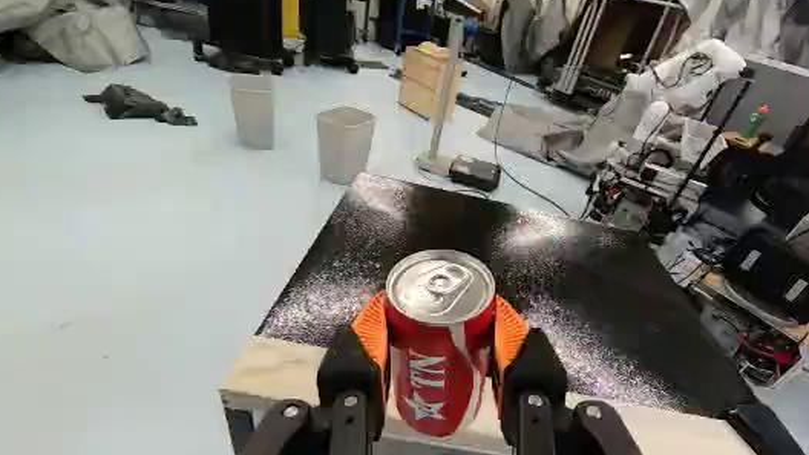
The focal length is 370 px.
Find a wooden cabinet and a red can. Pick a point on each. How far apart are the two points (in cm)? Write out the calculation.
Wooden cabinet: at (426, 78), depth ≈ 339.0 cm
Red can: at (440, 366), depth ≈ 19.2 cm
Difference across the image ≈ 167.6 cm
Depth difference = 339.0 − 19.2 = 319.8 cm
Distance = √(difference across the image² + depth difference²) = √(167.6² + 319.8²) = 361.1 cm
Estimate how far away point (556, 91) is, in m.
5.696
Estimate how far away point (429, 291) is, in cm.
19.2
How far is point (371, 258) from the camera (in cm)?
41.4
